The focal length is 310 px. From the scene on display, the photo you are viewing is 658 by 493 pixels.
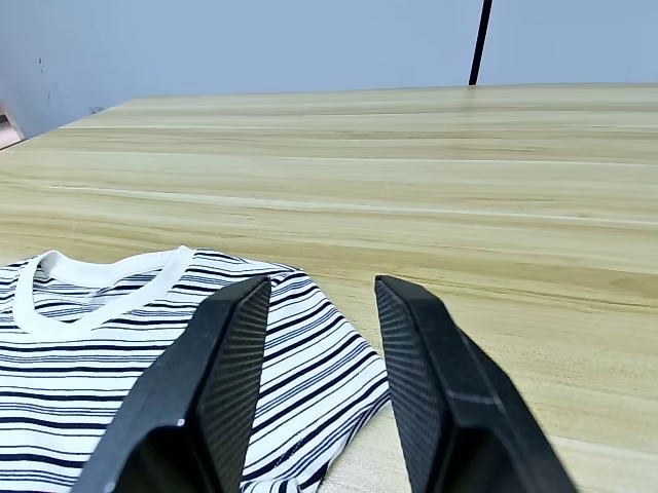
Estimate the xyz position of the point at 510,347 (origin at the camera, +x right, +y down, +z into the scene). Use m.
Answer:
(0.109, 0.050, 0.188)

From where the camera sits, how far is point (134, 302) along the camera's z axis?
0.769ft

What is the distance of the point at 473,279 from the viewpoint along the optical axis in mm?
235

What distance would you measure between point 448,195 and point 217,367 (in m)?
0.32

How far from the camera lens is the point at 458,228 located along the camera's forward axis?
28.7cm

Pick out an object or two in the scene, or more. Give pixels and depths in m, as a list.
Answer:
- sleeve [319,369]: 0.187 m

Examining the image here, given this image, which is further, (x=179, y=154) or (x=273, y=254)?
(x=179, y=154)

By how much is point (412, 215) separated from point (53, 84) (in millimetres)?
1502

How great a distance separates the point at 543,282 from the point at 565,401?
0.302 ft

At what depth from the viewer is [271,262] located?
264 mm

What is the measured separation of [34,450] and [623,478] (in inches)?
11.37

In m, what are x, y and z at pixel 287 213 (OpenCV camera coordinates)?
(-0.045, -0.056, 0.337)

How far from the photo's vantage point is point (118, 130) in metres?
0.65

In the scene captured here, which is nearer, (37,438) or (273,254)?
(37,438)

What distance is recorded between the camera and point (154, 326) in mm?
221

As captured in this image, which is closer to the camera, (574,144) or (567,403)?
(567,403)

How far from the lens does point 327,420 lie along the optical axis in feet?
0.54

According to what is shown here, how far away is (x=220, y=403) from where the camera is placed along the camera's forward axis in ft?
0.20
